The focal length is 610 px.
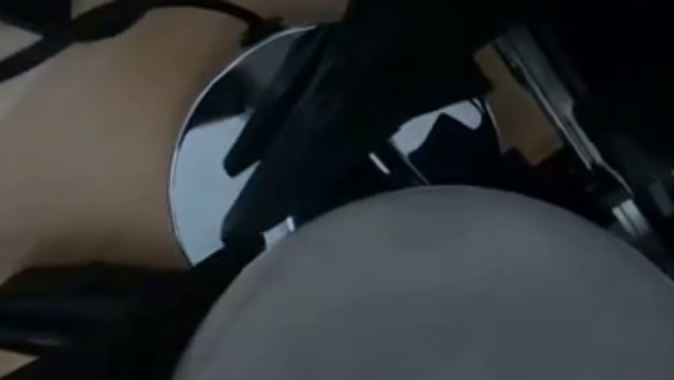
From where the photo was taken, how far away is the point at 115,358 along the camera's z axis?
6.5cm

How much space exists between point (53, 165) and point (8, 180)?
14 mm

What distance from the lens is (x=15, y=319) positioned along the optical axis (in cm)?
18.2

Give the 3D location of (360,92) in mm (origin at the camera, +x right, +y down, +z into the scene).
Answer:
(4, -17, 105)

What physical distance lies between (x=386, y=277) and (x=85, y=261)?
158mm

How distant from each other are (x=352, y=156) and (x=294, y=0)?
0.255 feet

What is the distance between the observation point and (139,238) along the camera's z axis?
193 millimetres

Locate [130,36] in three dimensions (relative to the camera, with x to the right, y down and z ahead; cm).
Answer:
(-5.9, -4.4, 17.2)

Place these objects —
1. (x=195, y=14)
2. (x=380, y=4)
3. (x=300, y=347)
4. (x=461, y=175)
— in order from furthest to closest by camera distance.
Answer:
(x=195, y=14) > (x=461, y=175) > (x=380, y=4) > (x=300, y=347)

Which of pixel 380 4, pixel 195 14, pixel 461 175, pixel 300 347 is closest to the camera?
pixel 300 347

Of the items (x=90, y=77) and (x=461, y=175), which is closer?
(x=461, y=175)

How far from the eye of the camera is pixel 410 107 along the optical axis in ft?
0.358

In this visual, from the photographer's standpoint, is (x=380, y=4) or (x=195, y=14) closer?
(x=380, y=4)

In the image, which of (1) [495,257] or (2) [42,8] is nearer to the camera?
(1) [495,257]

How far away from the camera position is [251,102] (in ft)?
0.573

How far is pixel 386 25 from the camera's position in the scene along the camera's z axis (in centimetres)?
9.6

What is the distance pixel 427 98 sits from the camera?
10.8cm

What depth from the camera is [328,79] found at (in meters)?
0.108

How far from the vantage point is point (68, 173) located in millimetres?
183

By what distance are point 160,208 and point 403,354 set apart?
14.7 cm

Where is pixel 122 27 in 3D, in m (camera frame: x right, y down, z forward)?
(-0.061, -0.046, 0.170)

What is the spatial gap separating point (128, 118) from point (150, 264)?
1.89 inches

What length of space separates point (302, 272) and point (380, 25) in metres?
0.048
